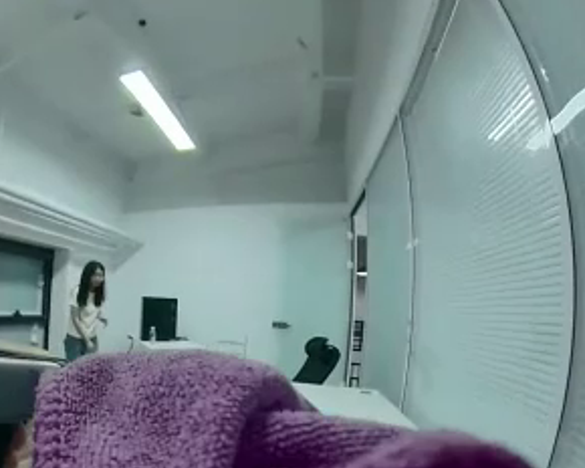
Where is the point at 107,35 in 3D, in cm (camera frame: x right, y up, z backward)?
(-137.1, 179.9, -215.0)

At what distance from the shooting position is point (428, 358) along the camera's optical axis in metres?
1.458

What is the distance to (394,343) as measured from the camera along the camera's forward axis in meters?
2.002

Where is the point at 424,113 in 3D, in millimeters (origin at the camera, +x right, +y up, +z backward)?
(698, 615, -1655)

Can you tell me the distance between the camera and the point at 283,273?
3942 millimetres

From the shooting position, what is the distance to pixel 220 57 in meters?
2.753

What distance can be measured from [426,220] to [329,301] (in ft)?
7.759

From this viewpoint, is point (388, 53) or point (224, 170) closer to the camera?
point (388, 53)

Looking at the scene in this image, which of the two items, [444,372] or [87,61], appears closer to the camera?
[444,372]

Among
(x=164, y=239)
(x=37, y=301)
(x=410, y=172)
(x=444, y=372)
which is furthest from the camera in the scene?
(x=164, y=239)

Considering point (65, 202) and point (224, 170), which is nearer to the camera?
point (65, 202)

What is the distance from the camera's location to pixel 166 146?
13.612 feet

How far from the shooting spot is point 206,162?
4305 mm

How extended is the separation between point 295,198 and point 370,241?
4.771 feet

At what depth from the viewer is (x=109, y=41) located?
7.261ft

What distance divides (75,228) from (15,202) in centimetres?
106.8

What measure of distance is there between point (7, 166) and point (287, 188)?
3.301 m

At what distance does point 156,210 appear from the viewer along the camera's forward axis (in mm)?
4210

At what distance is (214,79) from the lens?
9.941 ft

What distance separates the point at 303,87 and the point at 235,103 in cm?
80.2

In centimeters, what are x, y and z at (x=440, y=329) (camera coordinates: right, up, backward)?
(68.5, -39.3, -138.8)

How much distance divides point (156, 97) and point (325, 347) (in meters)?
2.409

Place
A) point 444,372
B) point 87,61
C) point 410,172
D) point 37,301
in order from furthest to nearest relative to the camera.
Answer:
point 37,301, point 87,61, point 410,172, point 444,372
